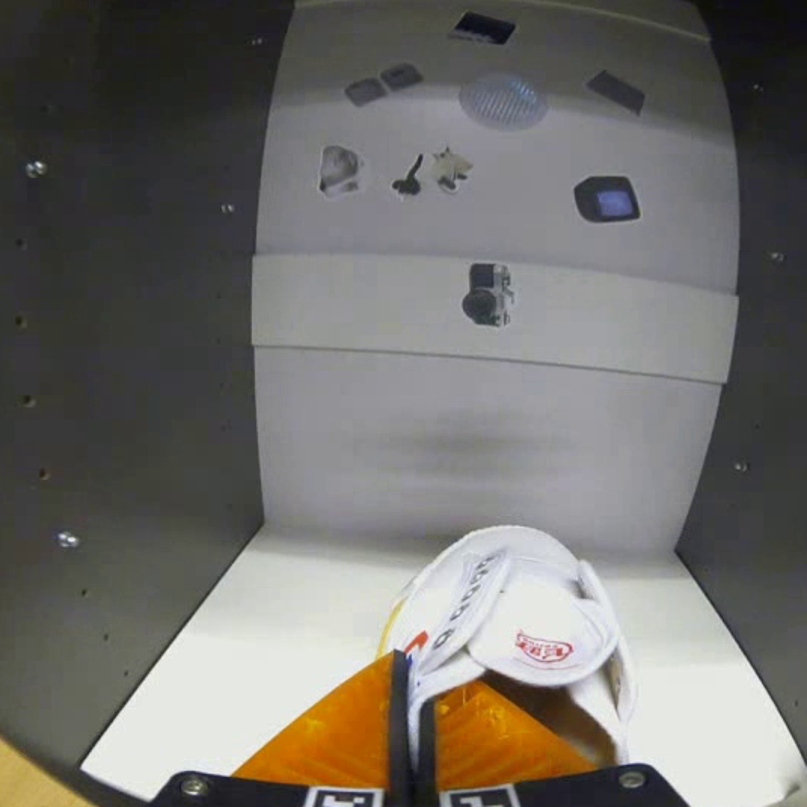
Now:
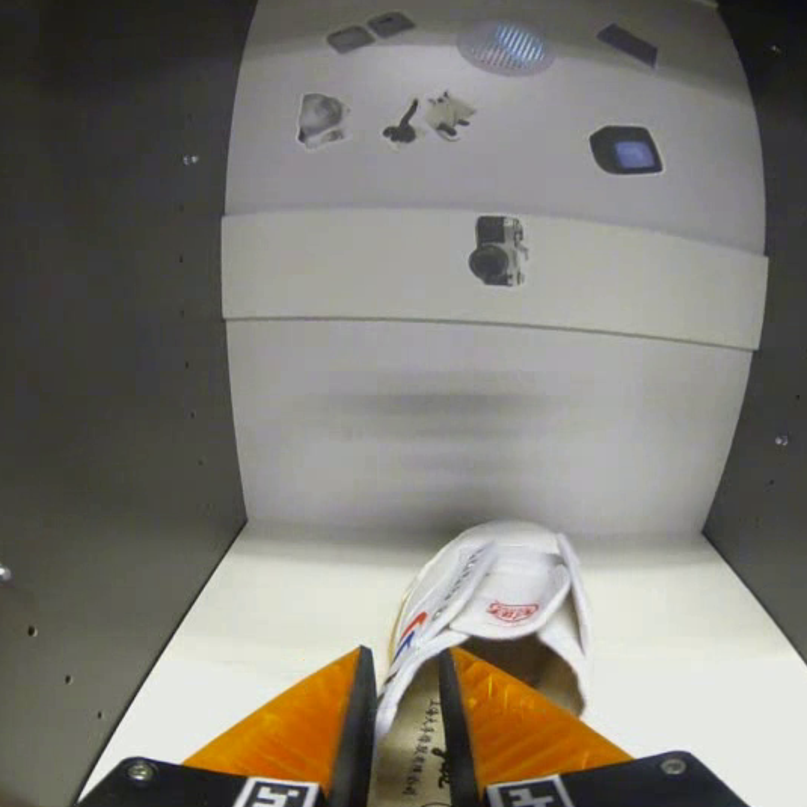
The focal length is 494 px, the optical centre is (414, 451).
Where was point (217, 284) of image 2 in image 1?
[248, 316]
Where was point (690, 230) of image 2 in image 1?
[663, 273]
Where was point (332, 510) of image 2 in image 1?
[339, 515]
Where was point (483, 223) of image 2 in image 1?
[475, 270]
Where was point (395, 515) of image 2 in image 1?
[396, 522]
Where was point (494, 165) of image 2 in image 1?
[488, 215]
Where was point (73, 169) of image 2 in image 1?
[131, 224]
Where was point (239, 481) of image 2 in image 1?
[259, 487]
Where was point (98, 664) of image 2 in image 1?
[131, 628]
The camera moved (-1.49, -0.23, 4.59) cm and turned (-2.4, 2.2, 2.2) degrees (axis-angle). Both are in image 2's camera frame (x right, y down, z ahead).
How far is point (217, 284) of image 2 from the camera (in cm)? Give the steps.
Same point in image 1: (248, 316)
Lens distortion: too large to triangulate
Depth by eye ≈ 25.4 cm
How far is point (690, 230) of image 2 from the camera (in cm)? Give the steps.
Same point in image 1: (663, 273)
Lens distortion: too large to triangulate
Depth by eye ≈ 23.6 cm
